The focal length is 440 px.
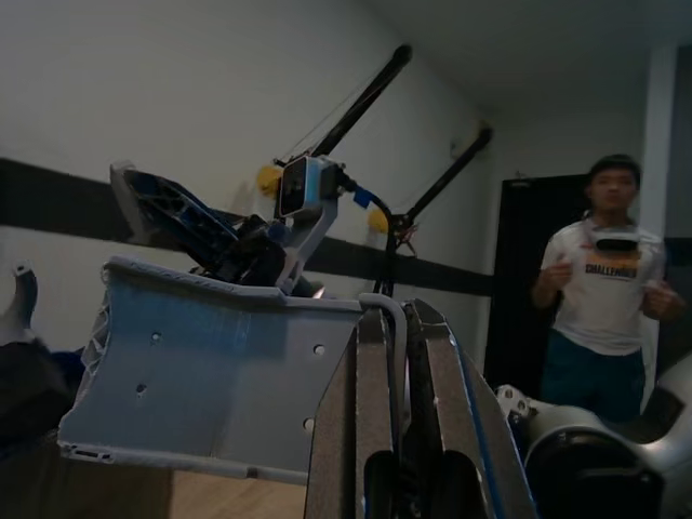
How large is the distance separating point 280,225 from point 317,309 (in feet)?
0.505

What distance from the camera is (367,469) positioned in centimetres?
6.2

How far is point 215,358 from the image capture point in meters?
0.139

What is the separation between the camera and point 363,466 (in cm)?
6.1

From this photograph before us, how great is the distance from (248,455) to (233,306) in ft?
0.149

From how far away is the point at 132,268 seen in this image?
0.137 m

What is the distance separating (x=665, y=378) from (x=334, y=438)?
349 mm

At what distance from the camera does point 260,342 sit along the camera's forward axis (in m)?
0.139

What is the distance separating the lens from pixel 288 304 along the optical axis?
0.142m

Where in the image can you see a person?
(600,304)

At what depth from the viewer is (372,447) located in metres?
0.064

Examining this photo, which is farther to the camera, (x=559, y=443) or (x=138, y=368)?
(x=559, y=443)

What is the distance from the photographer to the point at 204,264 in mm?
260

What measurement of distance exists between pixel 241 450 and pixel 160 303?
5.2 centimetres

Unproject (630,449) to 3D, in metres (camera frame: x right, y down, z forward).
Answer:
(0.164, 0.111, 0.254)

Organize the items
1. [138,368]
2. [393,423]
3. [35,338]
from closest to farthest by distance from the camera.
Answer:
[393,423]
[138,368]
[35,338]

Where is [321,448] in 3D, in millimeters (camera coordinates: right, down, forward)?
(-4, 29, 66)

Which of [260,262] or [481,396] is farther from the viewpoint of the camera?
[260,262]
